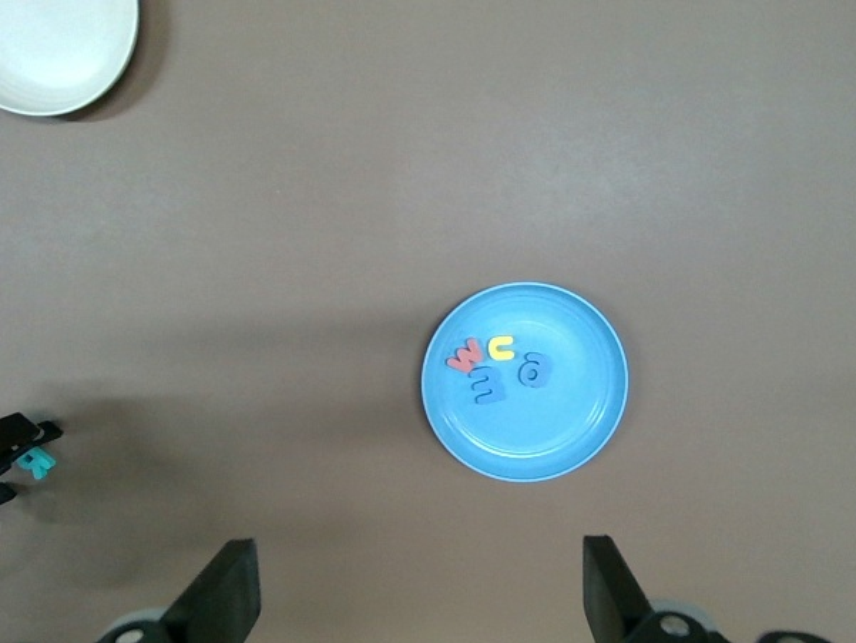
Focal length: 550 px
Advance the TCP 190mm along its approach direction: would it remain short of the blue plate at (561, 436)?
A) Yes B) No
A
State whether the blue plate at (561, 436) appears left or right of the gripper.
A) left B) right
B
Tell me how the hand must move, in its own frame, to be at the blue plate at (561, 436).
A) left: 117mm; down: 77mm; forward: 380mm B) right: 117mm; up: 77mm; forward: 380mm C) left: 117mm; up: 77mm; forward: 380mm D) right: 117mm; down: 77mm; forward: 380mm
D
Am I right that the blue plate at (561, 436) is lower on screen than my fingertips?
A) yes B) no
B
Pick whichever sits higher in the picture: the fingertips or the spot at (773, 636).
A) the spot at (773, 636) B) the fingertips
B
